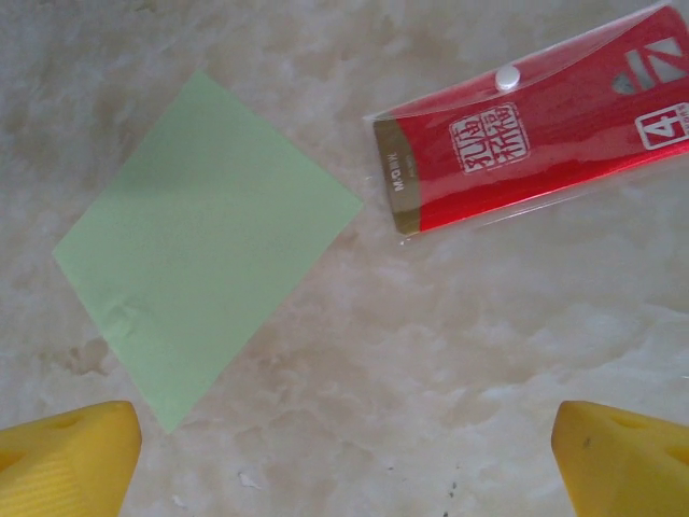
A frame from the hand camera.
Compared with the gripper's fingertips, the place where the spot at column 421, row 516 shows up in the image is lower.
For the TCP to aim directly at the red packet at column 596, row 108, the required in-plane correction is 12.7cm to the right and 5.1cm up.
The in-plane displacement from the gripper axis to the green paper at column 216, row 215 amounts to 8.9cm to the left and 2.7cm down.
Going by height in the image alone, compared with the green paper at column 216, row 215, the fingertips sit lower.
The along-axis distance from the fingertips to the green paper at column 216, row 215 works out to 21.4cm.
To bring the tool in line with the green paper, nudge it left.
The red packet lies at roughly 21.0cm from the camera.
